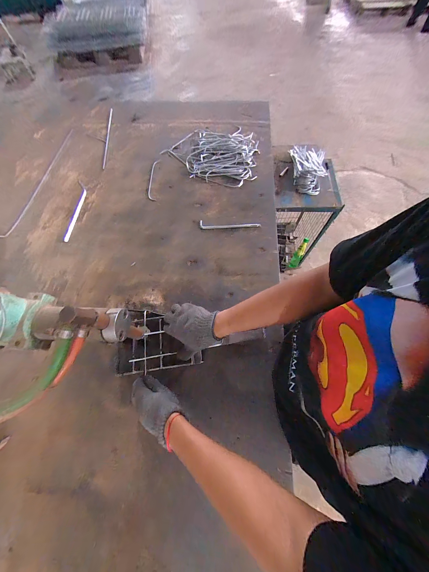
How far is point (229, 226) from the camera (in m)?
0.68
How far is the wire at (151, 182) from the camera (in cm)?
77.4
